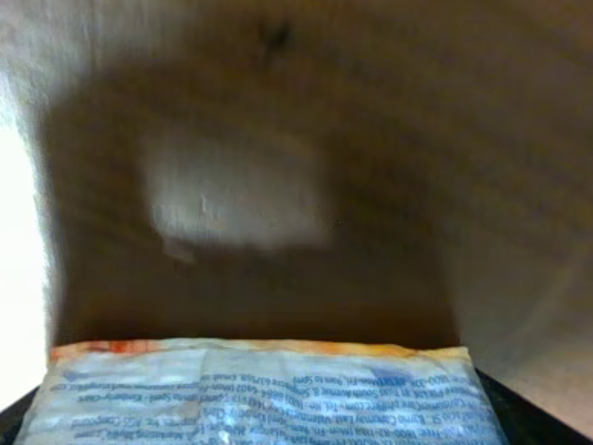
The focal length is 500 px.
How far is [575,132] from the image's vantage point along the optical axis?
0.076 m

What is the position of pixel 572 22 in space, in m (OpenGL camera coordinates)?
(0.035, 0.026, -0.068)

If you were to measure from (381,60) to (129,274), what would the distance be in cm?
5.1

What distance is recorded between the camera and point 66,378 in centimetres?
7.5

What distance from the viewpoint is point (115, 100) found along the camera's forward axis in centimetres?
6.6

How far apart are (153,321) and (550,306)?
70 mm

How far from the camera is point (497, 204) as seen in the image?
0.263 feet

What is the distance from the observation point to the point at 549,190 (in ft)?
0.262

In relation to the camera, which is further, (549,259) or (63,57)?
(549,259)

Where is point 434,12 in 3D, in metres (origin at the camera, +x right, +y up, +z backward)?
(0.017, 0.027, -0.066)

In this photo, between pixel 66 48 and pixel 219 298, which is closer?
pixel 66 48

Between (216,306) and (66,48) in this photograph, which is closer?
(66,48)

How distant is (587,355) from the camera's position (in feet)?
0.324

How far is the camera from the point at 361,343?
0.092 metres

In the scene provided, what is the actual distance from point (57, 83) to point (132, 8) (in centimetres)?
1.4

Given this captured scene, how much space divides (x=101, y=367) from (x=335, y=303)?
1.60 inches

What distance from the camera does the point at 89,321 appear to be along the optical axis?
84 millimetres

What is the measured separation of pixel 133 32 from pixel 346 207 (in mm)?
39

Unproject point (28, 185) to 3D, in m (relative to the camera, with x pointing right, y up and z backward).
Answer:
(-0.040, 0.006, -0.070)

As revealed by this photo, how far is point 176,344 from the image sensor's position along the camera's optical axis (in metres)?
0.084

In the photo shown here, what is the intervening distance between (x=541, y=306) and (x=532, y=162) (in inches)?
1.13
